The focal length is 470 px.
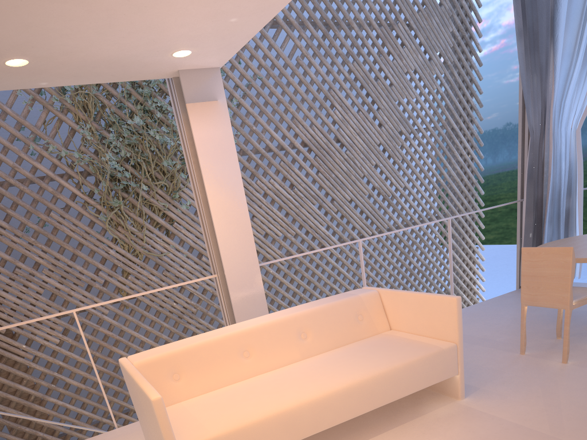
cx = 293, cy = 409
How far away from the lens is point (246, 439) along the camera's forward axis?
4.06 feet

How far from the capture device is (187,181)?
10.5 ft

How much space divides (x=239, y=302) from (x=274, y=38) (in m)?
2.64

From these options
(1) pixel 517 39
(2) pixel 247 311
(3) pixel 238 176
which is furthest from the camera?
(1) pixel 517 39

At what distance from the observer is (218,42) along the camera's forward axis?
1.39 metres

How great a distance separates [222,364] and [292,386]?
0.28 metres

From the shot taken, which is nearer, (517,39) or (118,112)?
(517,39)

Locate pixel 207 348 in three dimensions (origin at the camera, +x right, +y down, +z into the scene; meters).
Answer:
(-0.28, -0.20, 1.51)

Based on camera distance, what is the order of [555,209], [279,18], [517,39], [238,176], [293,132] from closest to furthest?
[238,176] → [517,39] → [555,209] → [279,18] → [293,132]

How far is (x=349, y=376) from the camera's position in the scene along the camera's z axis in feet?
4.55

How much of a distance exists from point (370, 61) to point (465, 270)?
2197 mm

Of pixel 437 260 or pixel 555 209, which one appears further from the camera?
pixel 437 260

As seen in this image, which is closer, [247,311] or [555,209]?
[247,311]

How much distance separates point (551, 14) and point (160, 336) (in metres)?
2.78

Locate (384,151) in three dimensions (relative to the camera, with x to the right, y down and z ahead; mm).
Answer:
(800, -2259, 4128)

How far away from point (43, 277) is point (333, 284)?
226cm

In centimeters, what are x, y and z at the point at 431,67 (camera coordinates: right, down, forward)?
(121, -299, 412)

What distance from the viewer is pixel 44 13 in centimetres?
102

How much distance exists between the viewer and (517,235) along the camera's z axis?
9.00 ft

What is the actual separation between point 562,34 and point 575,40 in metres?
0.11

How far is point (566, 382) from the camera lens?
157 cm

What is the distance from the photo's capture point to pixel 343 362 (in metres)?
1.50

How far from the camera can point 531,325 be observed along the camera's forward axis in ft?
7.06
